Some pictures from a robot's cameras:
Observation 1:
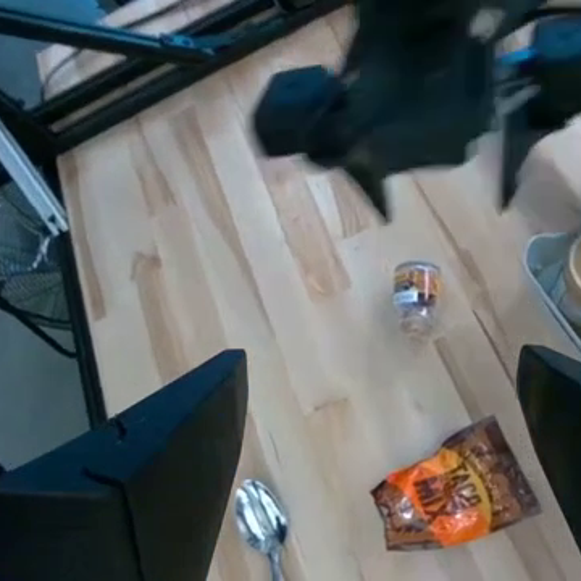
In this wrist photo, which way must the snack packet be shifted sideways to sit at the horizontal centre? left
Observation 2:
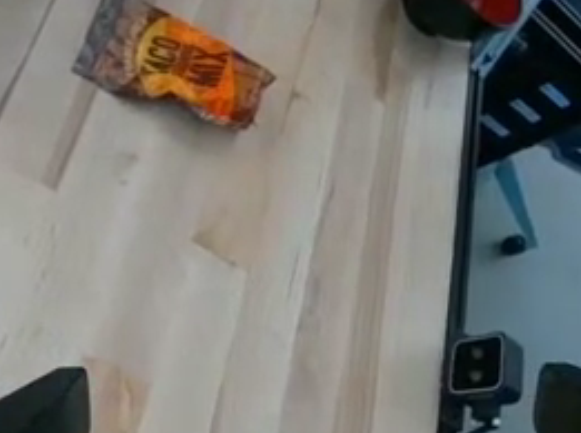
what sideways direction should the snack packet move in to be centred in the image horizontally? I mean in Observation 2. right
